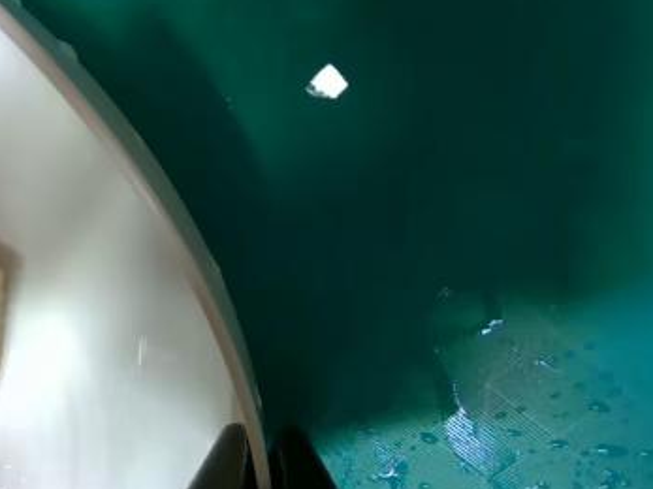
Which sits in front relative to the camera, the spot at pixel (40,367) or the spot at pixel (465,14)?
a. the spot at pixel (40,367)
b. the spot at pixel (465,14)
b

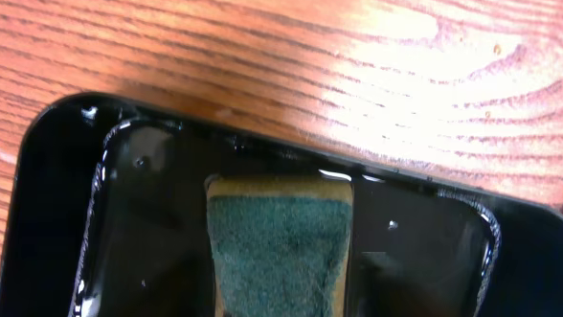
Which sits in front relative to the camera, the spot at pixel (304,223) or the spot at pixel (205,142)?
a. the spot at pixel (304,223)
b. the spot at pixel (205,142)
a

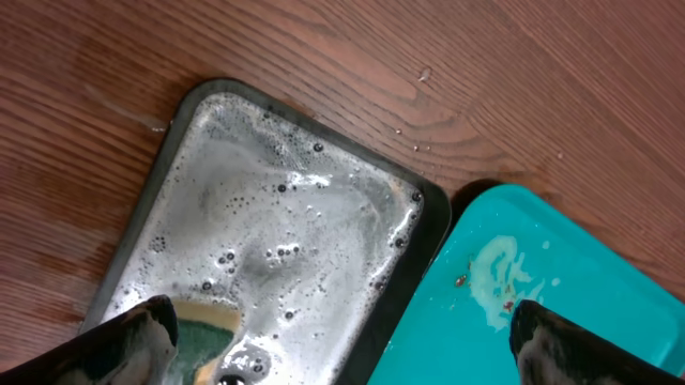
Which sits in front relative to the camera, the spot at pixel (343,205) or the spot at pixel (481,333)?
a. the spot at pixel (343,205)
b. the spot at pixel (481,333)
a

